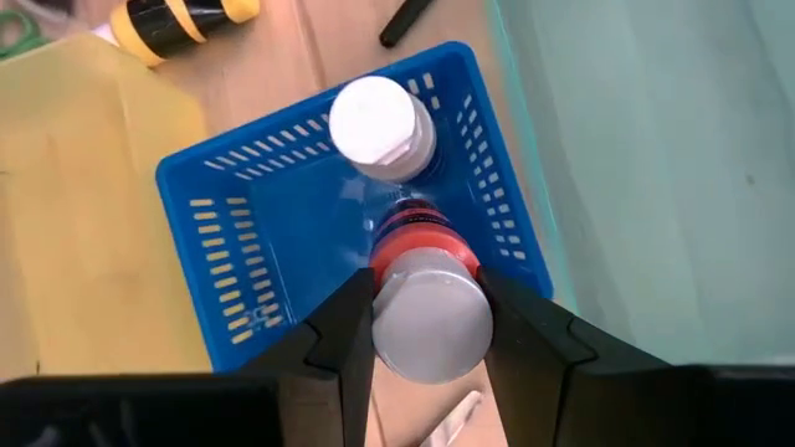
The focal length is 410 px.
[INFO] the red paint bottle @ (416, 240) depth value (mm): 114
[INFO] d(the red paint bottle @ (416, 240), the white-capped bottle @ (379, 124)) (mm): 37
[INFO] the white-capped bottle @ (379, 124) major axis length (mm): 39
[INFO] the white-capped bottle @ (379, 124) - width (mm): 28
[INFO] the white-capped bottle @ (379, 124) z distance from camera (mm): 122
